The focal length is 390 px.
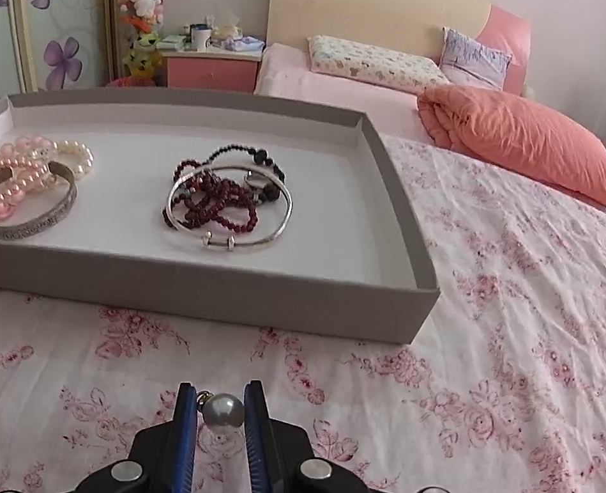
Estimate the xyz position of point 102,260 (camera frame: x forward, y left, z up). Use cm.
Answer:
(13.8, 7.6, -0.4)

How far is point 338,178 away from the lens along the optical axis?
0.28 m

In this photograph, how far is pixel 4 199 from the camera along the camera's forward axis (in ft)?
0.61

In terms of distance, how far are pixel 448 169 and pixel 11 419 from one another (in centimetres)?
37.0

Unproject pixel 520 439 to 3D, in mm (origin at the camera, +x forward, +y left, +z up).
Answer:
(146, -105, -82)

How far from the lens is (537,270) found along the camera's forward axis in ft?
0.82

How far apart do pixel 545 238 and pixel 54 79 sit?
1.82 m

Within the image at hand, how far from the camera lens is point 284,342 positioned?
0.538ft

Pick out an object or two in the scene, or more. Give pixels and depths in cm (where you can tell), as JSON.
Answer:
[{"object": "grey shallow box", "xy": [126, 297], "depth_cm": 15.2}, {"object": "matching grey pearl earring", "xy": [223, 413], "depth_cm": 11.0}, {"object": "thin silver bangle", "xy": [260, 239]}]

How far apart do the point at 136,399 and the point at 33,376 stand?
46 mm

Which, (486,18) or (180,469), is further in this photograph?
(486,18)

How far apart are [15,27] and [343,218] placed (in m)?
1.56

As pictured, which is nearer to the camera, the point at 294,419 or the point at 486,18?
the point at 294,419

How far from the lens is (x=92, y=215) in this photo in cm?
20.4

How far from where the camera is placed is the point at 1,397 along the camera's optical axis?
11.2 cm

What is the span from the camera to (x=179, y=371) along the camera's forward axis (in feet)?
0.47

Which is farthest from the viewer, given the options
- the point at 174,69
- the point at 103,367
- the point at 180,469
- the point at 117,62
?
the point at 117,62

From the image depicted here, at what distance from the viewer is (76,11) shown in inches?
55.73
